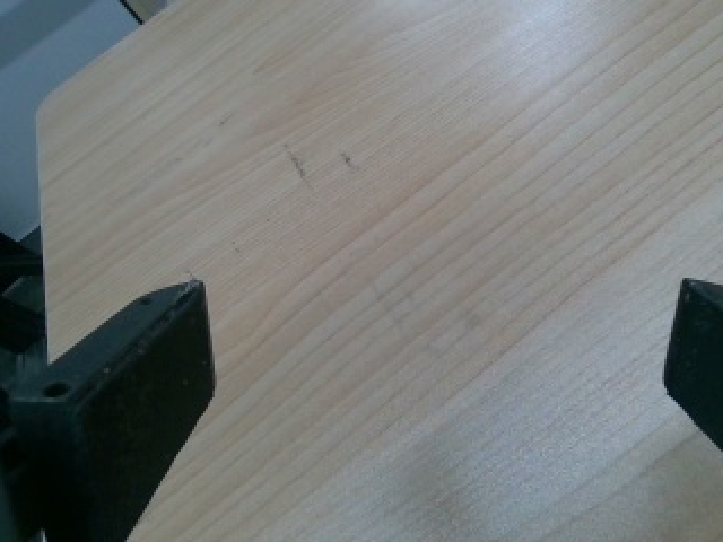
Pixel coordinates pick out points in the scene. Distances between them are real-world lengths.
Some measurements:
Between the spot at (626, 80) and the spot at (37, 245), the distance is 154.6 cm.
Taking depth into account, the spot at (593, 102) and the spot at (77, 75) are 40.6 cm apart.
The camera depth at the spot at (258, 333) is 19.5 cm.
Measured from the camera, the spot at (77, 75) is 41.2 cm away.
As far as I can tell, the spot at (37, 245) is 137.4 cm from the camera.
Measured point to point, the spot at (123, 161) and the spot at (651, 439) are 30.8 cm apart.
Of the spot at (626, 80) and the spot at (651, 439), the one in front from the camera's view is the spot at (651, 439).
